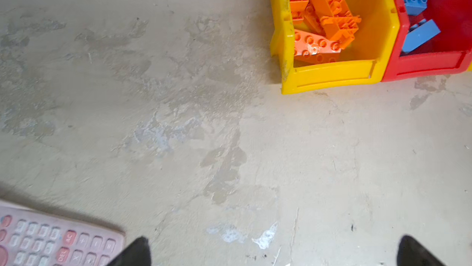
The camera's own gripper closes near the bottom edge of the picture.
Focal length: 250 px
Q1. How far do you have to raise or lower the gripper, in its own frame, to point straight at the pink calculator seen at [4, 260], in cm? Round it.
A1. down 12cm

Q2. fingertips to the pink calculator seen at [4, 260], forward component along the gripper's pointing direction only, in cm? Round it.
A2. about 7cm

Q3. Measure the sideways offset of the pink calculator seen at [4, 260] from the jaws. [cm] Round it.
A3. left 22cm

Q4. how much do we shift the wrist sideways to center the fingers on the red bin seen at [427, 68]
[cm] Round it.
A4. right 19cm

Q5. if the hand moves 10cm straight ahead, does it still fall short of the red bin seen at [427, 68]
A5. yes

